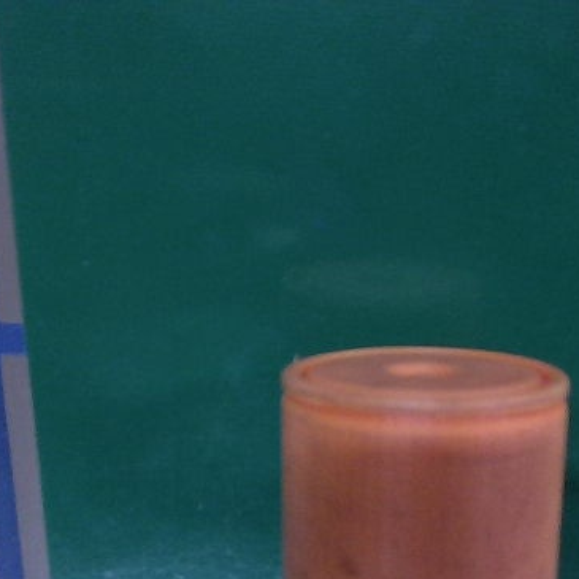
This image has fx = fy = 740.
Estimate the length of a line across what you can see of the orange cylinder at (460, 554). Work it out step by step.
Real span ≈ 4.9 cm
Edge pixels: (284, 554), (557, 554)
Span in pixels = 557 − 284 = 273 px
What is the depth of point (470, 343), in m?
0.157
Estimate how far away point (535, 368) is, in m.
0.141
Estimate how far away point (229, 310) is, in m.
0.153
